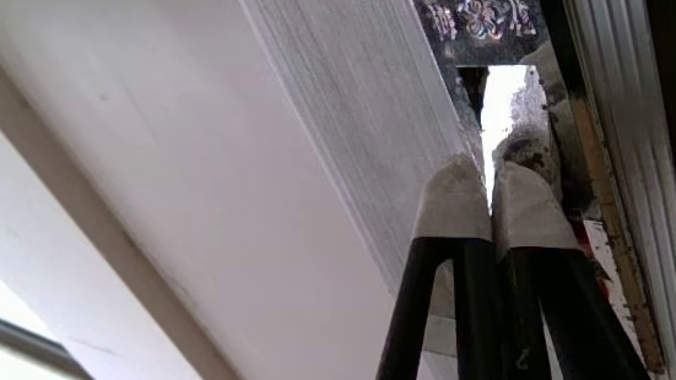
Which is closest to the camera between the surface at (128, 74) and the surface at (149, 215)?
Answer:
the surface at (128, 74)
Could you figure out which of the surface at (15, 34) and the surface at (322, 357) is farther away?
Answer:
the surface at (322, 357)
How far from the camera would you say the surface at (155, 235) is in centimeters?
Answer:
about 82 centimeters
Find the distance between the surface at (228, 267) and the surface at (155, 235). Measure in centimeters.
Answer:
about 9 centimeters
Can you tell how far the surface at (248, 65) is from the camera in centimeters?
Answer:
about 52 centimeters
